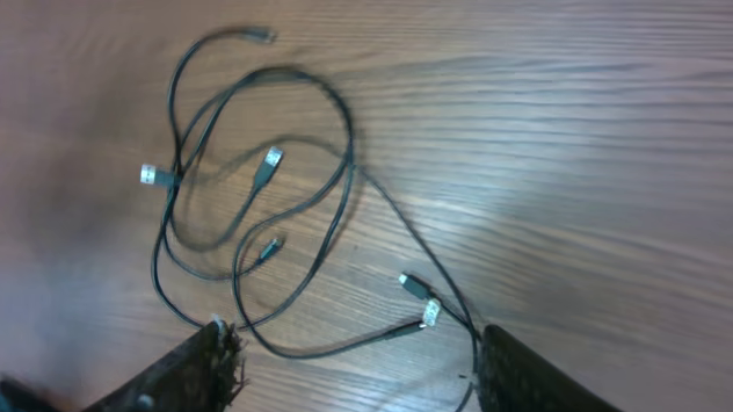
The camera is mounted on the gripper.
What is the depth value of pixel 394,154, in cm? 32.6 cm
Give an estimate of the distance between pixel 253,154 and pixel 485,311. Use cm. 26.1 cm
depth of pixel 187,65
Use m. 0.404 m
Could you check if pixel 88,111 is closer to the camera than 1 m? yes
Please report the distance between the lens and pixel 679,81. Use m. 0.254 m
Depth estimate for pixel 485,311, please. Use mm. 304 mm
